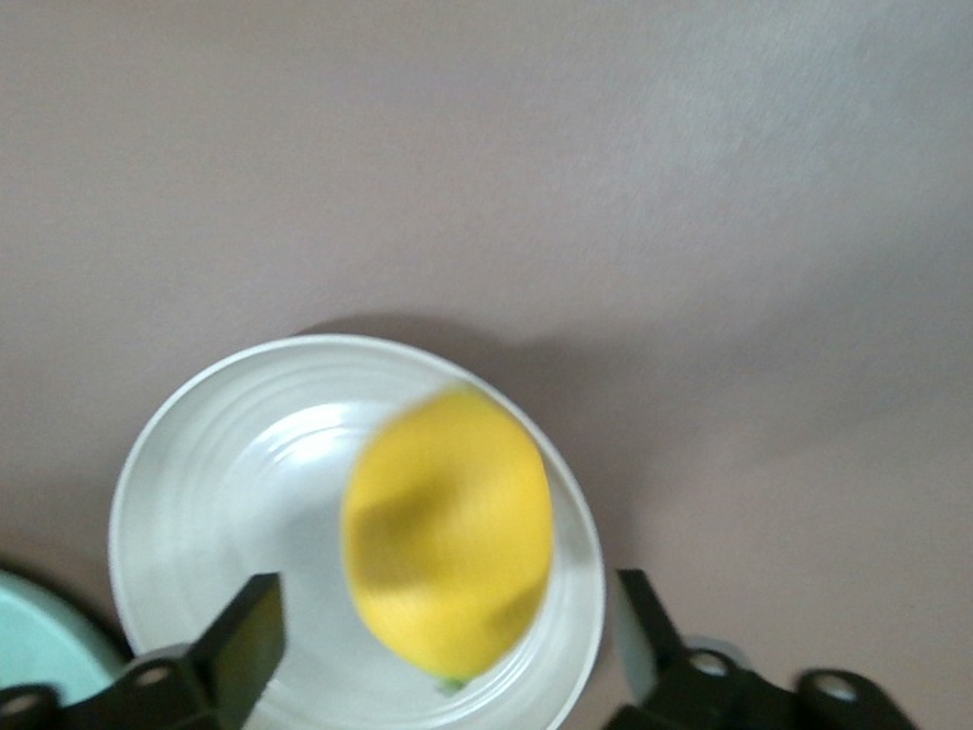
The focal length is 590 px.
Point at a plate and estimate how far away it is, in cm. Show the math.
Position in the image: (234, 475)
Edge pixels: (110, 532), (595, 532)
Size in the image = 595 − 110 = 485 px
Physical size ≈ 19.9 cm
Distance from the camera = focal length × physical size ÷ size in the image = 590 × 19.9 ÷ 485 = 24.2 cm
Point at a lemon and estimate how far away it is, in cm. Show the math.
Position in the image: (447, 516)
Edge pixels: (364, 620), (536, 448)
Size in the image = √((536 − 364)² + (620 − 448)²) = 243 px
Physical size ≈ 7.6 cm
Distance from the camera = focal length × physical size ÷ size in the image = 590 × 7.6 ÷ 243 = 18.5 cm
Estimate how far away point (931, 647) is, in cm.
22.8
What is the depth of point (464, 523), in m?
0.177
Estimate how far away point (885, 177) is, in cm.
20.2
